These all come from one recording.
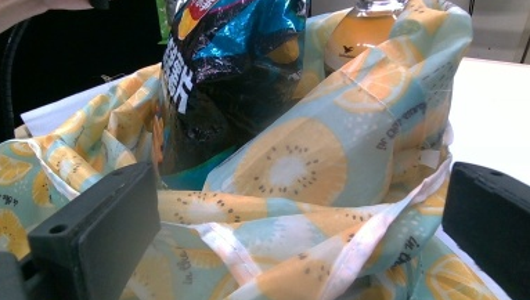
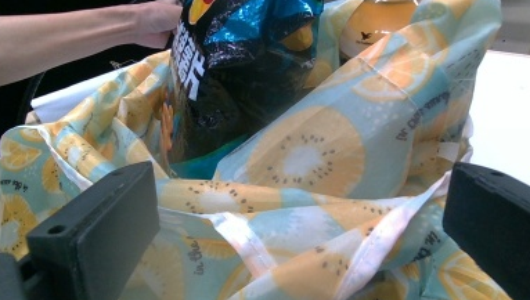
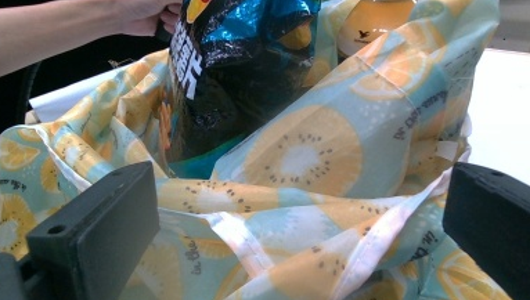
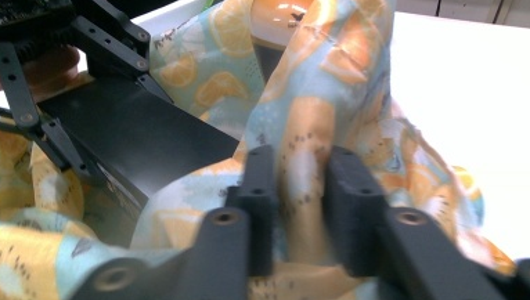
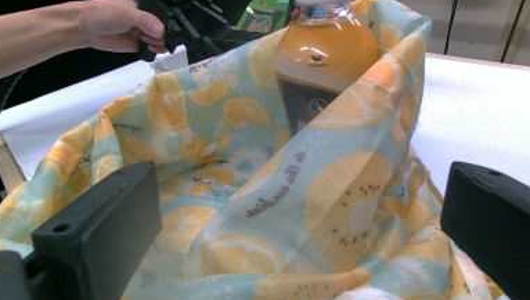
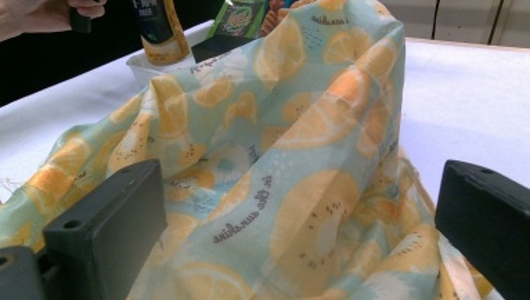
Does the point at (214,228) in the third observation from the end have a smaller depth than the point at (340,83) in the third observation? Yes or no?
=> Yes.
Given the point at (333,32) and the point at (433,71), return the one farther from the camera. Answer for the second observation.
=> The point at (333,32).
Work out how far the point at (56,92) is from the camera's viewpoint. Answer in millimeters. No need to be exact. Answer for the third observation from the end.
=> About 198 mm.
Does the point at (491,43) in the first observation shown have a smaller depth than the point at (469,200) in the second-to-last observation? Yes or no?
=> No.
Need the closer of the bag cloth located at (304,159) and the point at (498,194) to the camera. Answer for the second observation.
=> The point at (498,194).
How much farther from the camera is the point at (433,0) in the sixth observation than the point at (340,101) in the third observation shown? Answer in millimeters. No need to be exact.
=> 1115 mm.
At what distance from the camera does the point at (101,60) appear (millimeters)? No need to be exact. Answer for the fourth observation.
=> About 192 mm.
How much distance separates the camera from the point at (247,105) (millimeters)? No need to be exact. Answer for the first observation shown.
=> About 170 mm.
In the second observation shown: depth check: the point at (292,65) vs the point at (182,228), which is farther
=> The point at (292,65).
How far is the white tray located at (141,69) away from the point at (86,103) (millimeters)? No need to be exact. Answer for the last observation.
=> About 117 mm.
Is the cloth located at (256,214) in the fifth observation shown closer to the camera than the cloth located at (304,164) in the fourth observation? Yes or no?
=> No.
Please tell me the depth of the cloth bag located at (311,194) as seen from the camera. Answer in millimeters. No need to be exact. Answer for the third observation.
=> About 110 mm.
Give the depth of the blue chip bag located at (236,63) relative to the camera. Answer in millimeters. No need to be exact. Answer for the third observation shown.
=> About 147 mm.
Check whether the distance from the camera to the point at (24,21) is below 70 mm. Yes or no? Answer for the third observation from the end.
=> No.
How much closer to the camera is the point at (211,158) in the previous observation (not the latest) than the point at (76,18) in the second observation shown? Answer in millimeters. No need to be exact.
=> 129 mm.
